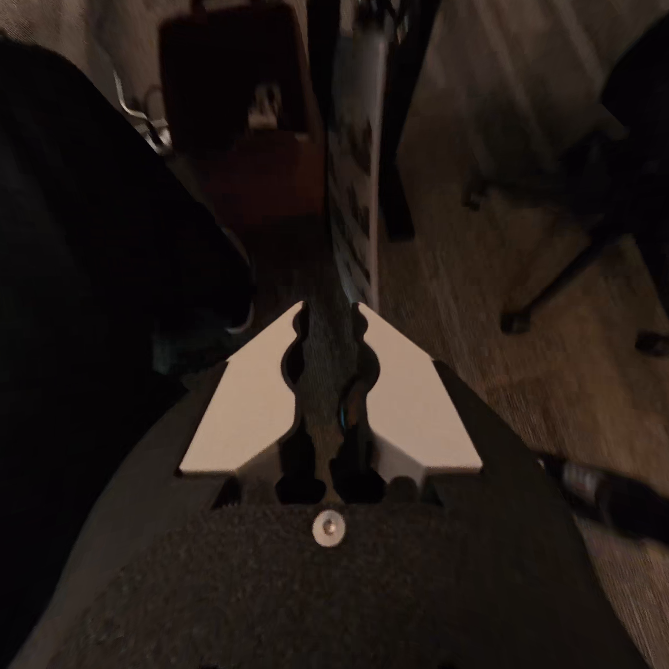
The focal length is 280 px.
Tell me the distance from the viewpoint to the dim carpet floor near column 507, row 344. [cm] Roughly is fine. 78 cm
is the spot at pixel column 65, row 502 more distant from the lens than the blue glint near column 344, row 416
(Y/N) N
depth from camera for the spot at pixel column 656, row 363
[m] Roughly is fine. 0.78 m
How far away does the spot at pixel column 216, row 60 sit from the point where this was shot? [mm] 703 mm
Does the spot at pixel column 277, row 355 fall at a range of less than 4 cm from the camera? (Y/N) N
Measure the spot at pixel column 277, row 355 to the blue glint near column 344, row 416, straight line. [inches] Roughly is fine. 26 in
